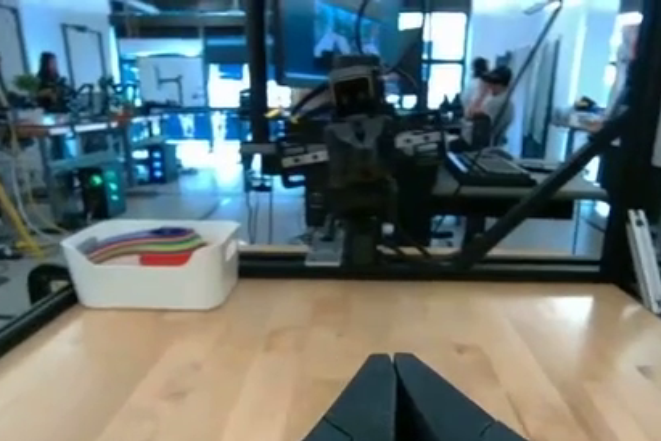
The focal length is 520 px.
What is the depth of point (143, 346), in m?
0.543
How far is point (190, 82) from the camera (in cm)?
479.2
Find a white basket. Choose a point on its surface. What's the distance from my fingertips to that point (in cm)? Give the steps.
Where the fingertips would meet: at (395, 385), depth ~ 11.0 cm
White basket: at (190, 287), depth ~ 62.3 cm
Forward = object depth - fingertip depth = 62.3 - 11.0 = 51.3 cm
Right of the fingertips ~ -19.7 cm
Down from the fingertips ~ -2.7 cm
Total distance = sqrt(forward**2 + right**2 + down**2) = sqrt(51.3**2 + (-19.7)**2 + (-2.7)**2) = 55.0 cm
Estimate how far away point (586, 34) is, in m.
4.172
